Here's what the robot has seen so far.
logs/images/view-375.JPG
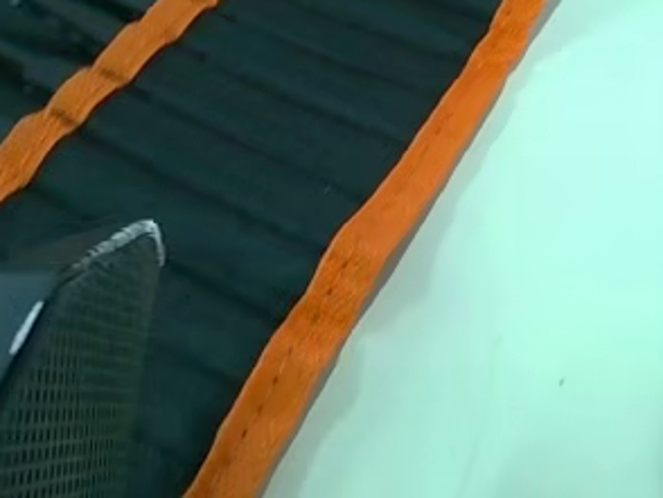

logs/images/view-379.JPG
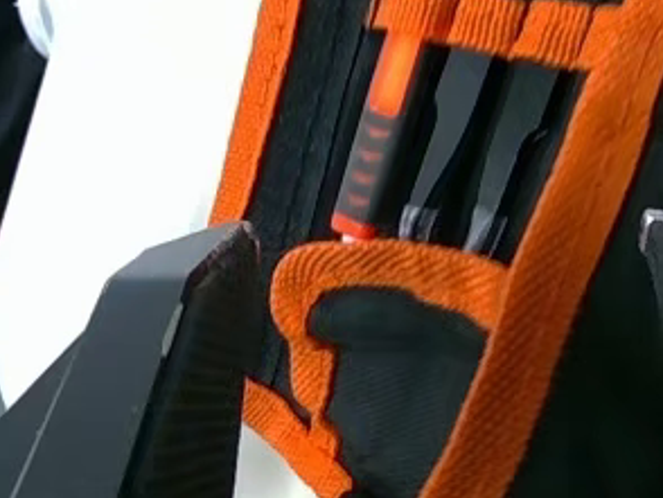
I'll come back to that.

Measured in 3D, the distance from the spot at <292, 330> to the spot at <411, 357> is 3 centimetres.
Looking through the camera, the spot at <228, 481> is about 8 centimetres away.
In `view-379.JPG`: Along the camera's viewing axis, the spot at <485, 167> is 14 centimetres out.
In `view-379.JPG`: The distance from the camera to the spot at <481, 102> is 14 centimetres.
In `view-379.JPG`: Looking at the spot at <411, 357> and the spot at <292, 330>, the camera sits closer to the spot at <411, 357>.
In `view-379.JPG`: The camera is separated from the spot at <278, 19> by 18 centimetres.
